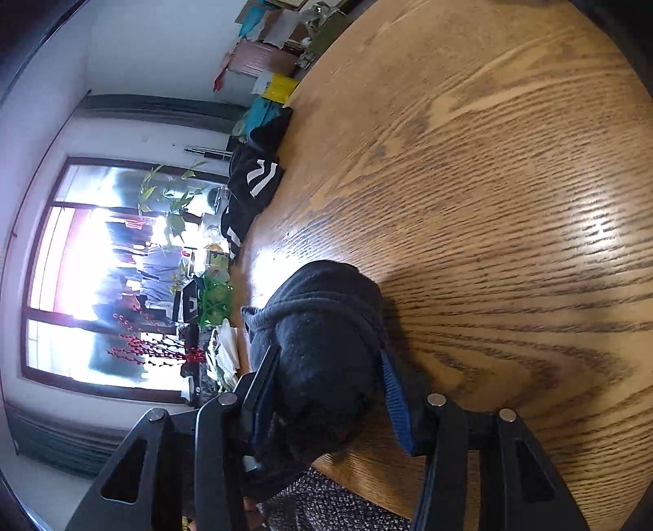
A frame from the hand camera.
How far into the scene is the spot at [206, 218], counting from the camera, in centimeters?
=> Approximately 67.8 centimeters.
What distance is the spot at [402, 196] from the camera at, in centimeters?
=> Approximately 17.6 centimeters.
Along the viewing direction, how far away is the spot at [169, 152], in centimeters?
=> Approximately 202.6 centimeters.
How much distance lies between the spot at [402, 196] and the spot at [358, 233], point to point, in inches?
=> Approximately 2.2 inches.
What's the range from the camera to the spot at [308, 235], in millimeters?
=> Approximately 294 millimeters.
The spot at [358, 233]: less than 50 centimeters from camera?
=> Yes.
